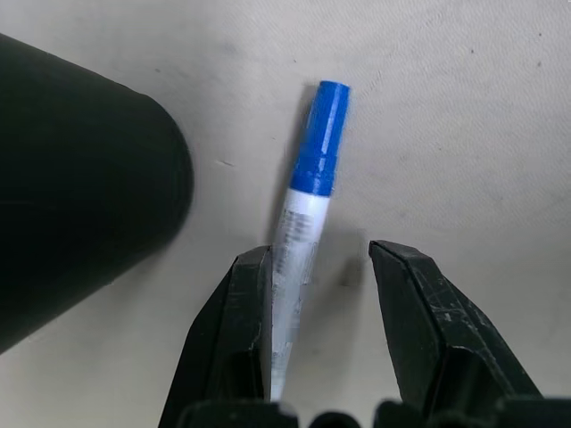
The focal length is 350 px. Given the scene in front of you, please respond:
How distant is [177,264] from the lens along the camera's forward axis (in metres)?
0.128

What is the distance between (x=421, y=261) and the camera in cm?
8.6

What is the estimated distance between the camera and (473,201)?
108mm

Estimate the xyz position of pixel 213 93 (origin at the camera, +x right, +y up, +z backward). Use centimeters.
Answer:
(-2.3, 4.0, -11.4)

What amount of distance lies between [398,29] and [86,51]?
0.102m

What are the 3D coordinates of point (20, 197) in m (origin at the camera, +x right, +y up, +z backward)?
(-0.049, 0.003, -0.064)

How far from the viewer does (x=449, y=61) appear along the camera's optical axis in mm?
101

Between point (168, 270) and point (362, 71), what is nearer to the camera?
point (362, 71)

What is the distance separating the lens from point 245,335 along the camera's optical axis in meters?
0.066

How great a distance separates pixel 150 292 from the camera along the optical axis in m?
0.130

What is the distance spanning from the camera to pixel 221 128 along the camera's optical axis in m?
0.116

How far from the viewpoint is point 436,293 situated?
7.2cm

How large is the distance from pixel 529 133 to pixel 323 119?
0.199 feet

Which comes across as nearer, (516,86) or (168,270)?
(516,86)

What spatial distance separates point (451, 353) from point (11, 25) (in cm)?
16.6

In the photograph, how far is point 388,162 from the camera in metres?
0.109

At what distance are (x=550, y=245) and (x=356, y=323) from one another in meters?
0.066

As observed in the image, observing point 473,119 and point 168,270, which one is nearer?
point 473,119

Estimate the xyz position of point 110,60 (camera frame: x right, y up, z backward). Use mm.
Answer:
(-59, 53, -117)

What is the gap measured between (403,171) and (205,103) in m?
0.067
